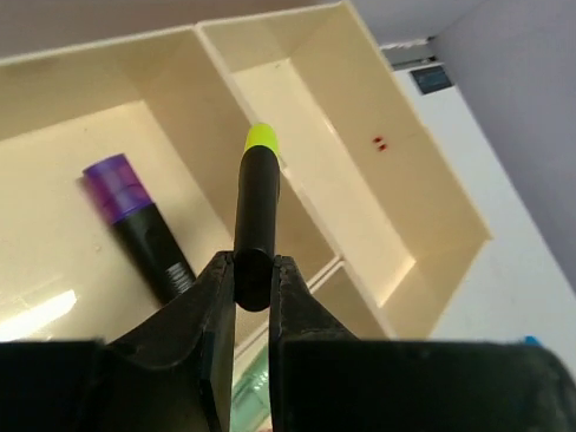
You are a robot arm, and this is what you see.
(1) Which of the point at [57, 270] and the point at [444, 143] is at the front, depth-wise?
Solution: The point at [57, 270] is nearer.
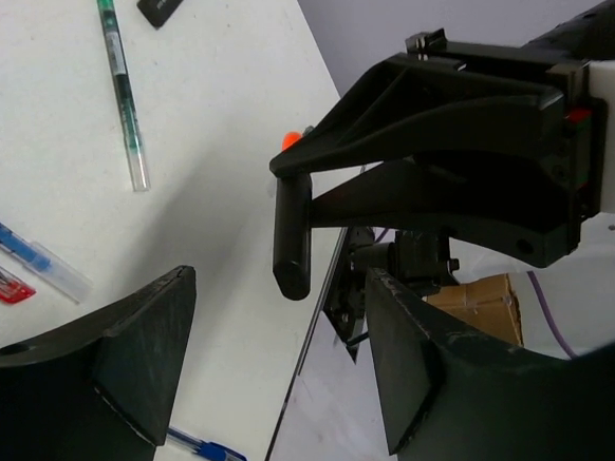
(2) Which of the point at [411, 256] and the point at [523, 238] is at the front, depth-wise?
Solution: The point at [523, 238] is nearer.
